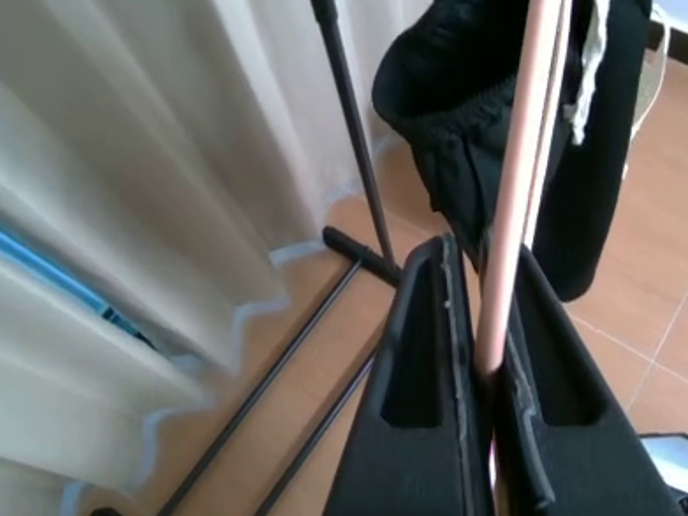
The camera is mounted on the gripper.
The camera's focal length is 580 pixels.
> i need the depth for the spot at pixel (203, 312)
approx. 1175 millimeters
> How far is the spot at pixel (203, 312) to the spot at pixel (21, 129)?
approx. 537 millimeters
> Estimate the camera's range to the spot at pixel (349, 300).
approx. 1358 millimeters
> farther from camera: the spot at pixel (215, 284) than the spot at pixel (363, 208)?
no
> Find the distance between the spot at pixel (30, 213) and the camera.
approx. 765 millimeters
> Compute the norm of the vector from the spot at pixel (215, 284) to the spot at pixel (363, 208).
approx. 447 millimeters
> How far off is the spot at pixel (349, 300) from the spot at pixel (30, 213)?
approx. 729 millimeters
